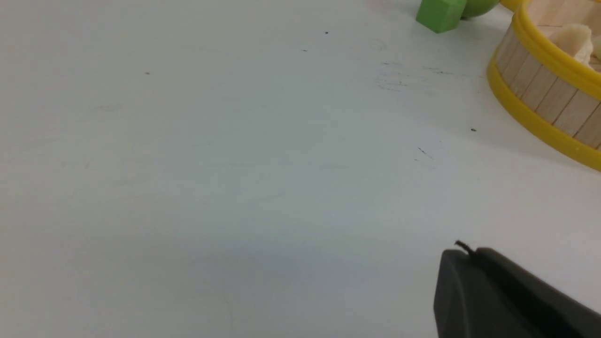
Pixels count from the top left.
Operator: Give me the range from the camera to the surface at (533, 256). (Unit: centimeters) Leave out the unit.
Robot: 26.1
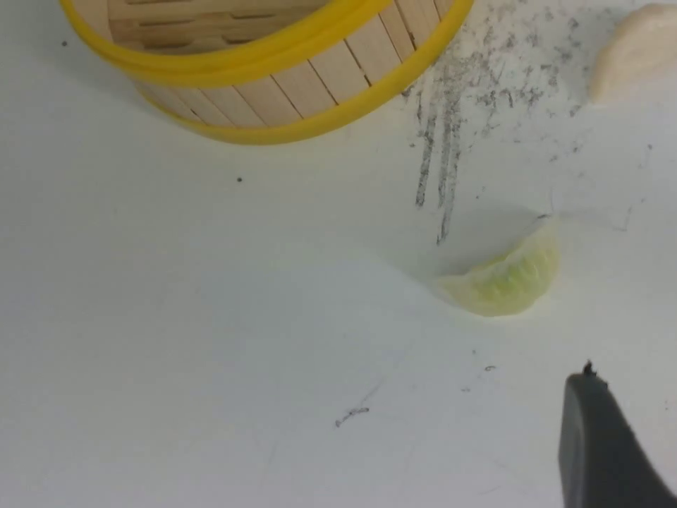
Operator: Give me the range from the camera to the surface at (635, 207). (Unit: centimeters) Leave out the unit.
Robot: 26.0
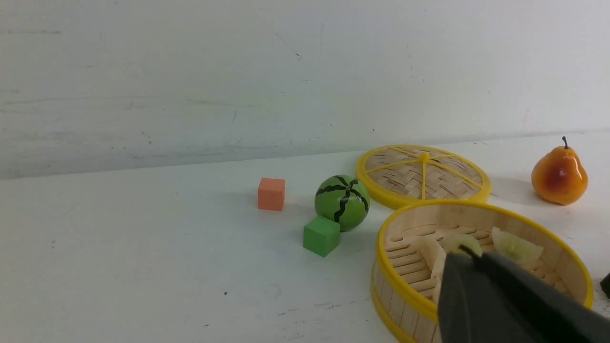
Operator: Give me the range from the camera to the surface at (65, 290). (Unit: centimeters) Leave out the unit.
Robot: 47.9
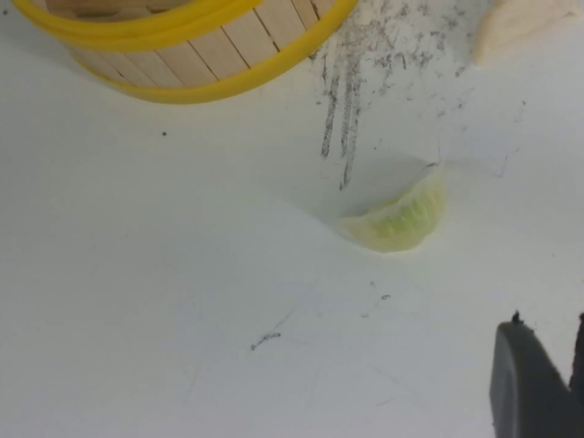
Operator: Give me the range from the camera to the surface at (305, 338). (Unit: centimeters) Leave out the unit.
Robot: 26.6
